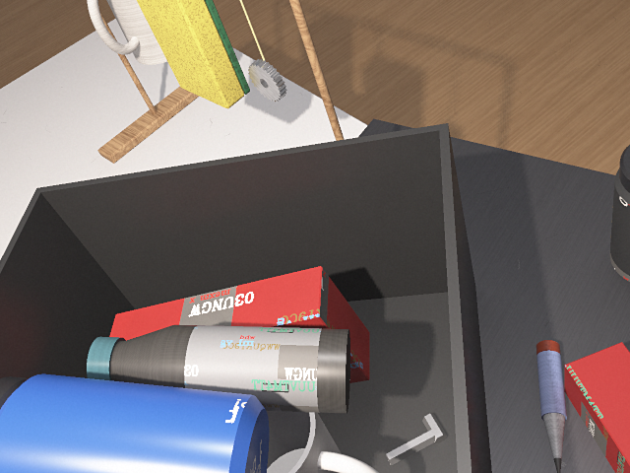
camera to the bottle @ (235, 364) distance pls

The bottle @ (235, 364) sits about 14.1 inches away.

What's the front-to-back distance from pixel (209, 447) to the marker @ (552, 395), relative to the camera?

Approximately 5.7 inches.

depth of the hex key @ (419, 440)

Depth: 17.9 inches.

distance camera pixel (555, 353)

Maybe 18.3 inches.

